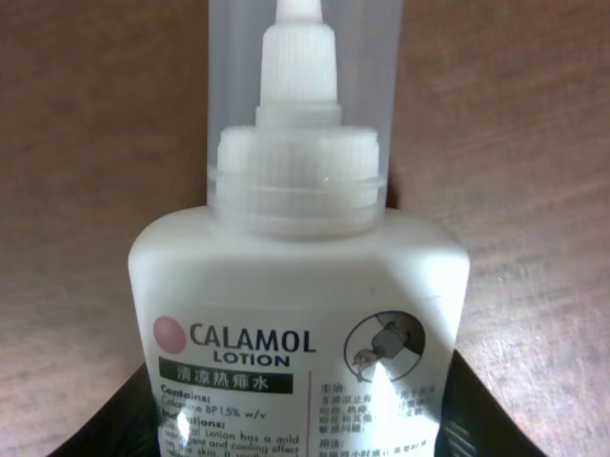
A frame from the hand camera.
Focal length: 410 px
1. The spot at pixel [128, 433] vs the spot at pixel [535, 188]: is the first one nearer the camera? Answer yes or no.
yes
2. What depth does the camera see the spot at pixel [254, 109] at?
approx. 0.082 m
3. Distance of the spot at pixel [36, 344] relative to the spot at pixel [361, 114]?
approx. 0.096 m
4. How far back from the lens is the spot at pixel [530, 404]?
approx. 0.111 m
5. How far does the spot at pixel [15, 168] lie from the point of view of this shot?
approx. 0.085 m
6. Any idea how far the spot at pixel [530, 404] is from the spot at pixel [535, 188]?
approx. 0.057 m
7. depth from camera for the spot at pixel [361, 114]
approx. 0.086 m
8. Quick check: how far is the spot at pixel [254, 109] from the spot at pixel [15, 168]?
approx. 0.055 m
